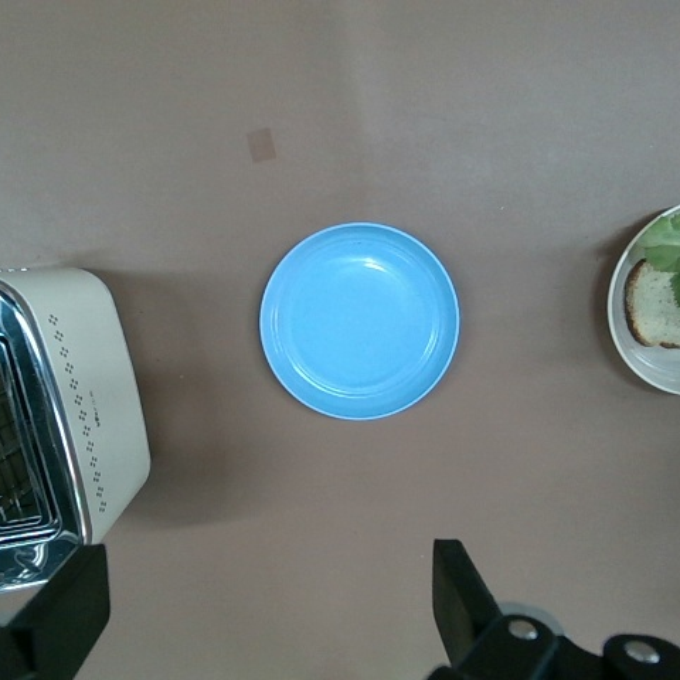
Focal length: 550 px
Checking: how far is the toaster at x=23, y=347 from the blue plate at x=359, y=308? Answer in cm.
=> 31.1 centimeters
Is the blue plate more than 14 centimeters wide, edge to edge?
=> Yes
How far is the toaster from me, looking through this camera? Answer in cm.
=> 39.7 centimeters
